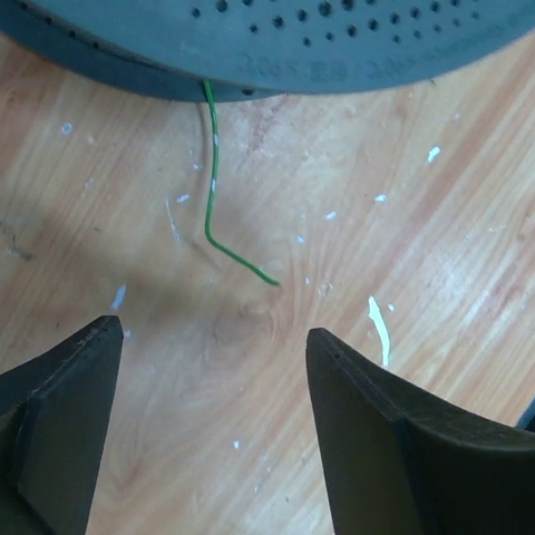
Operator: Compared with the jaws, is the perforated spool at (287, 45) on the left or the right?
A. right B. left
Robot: A
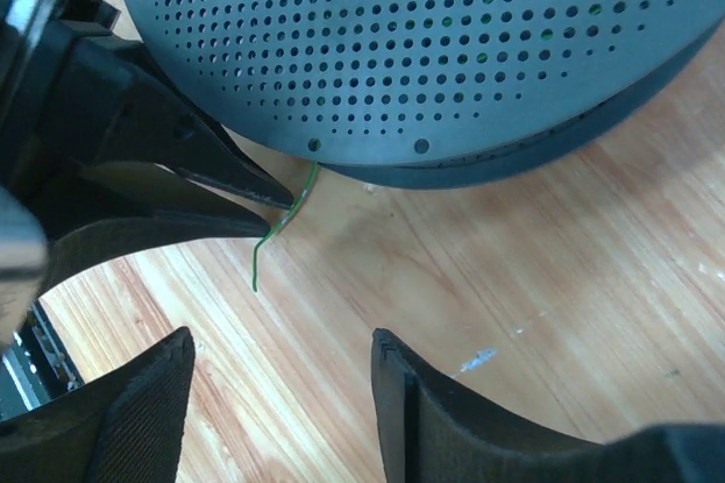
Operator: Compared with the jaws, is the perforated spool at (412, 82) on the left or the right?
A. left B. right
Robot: B
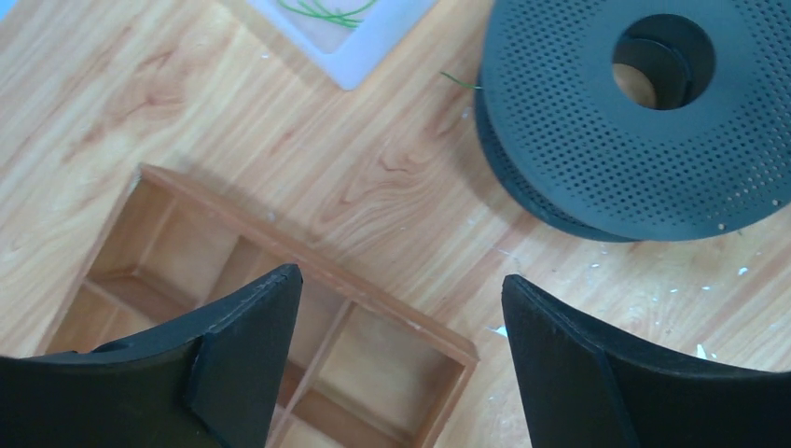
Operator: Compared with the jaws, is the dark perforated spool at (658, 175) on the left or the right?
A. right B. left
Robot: A
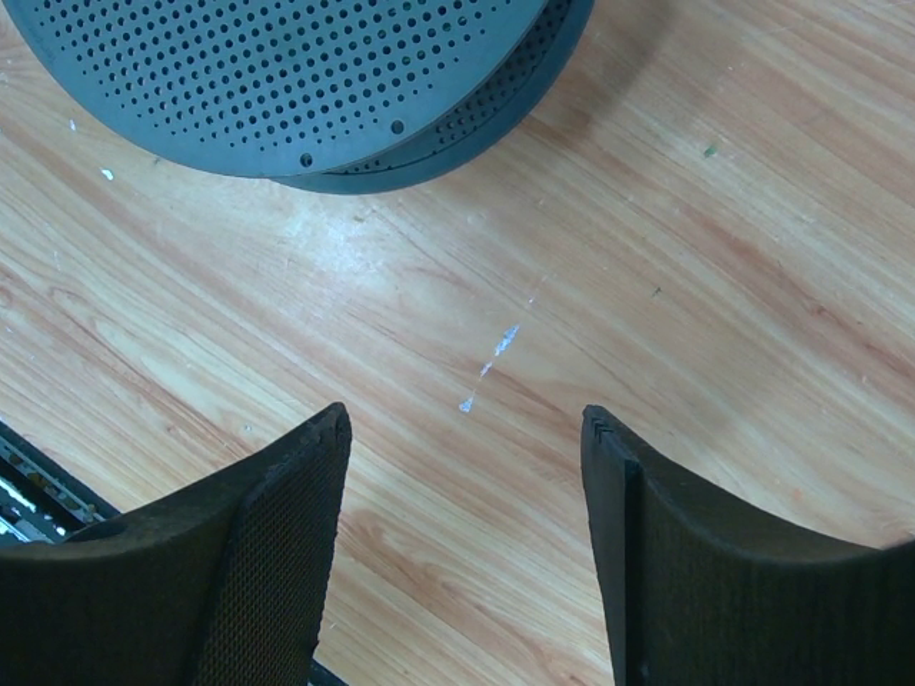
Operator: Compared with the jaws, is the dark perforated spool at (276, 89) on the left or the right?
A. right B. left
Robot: B
